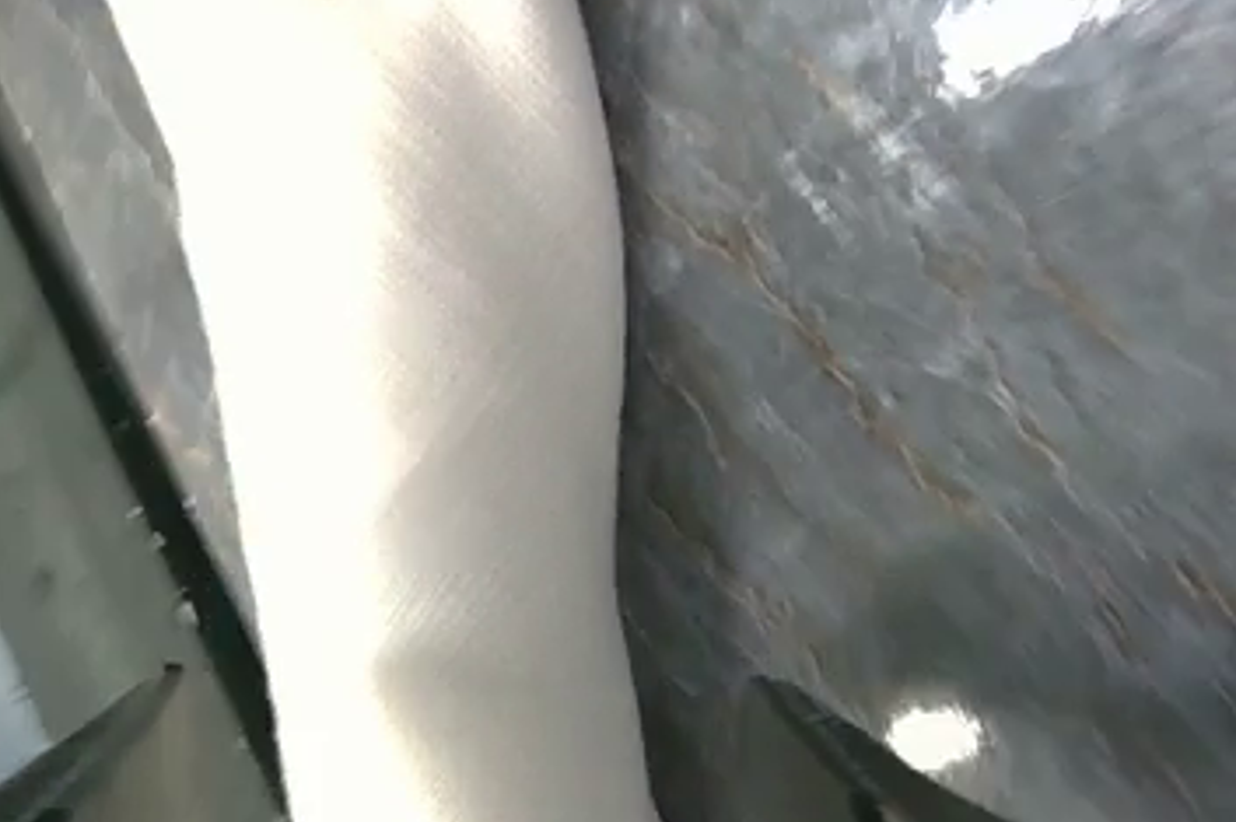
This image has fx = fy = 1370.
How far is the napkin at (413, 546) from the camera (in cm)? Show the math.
Actual span ≈ 4.7 cm
Endpoints: (248, 583), (614, 501)
Span in the image = sqrt((614 - 248)^2 + (583 - 501)^2) = 375 px
Distance from the camera = focal length * actual span / span in the image = 1370 * 4.7 / 375 = 17.2 cm
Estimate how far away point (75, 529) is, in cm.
32.4
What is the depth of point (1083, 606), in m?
0.135
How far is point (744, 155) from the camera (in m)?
0.149
